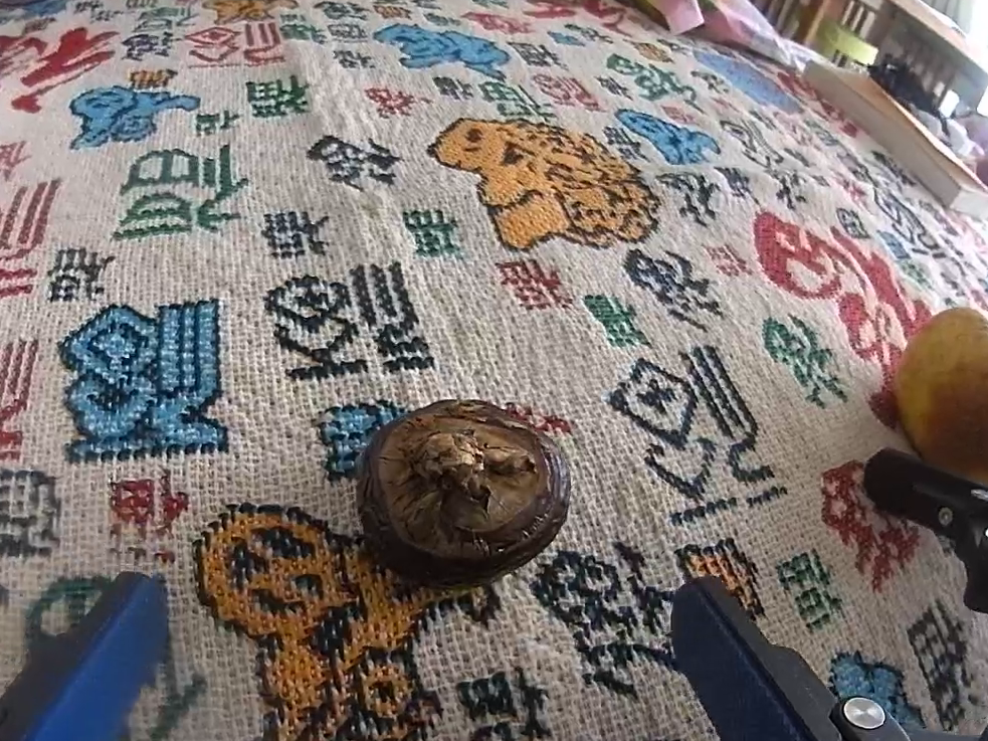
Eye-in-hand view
[request] If you use the small dark brown dried fruit seen at (x=460, y=493) as a reference, is the yellow-brown round fruit seen at (x=946, y=375) on the left or the right in the photo?
[reply] Right.
[request] Is the small dark brown dried fruit seen at (x=460, y=493) narrower than 0.02 m or not?
[reply] No.
[request] To get to the yellow-brown round fruit seen at (x=946, y=375), what vertical direction in the photo does the small dark brown dried fruit seen at (x=460, y=493) need to move in?
[reply] Up.
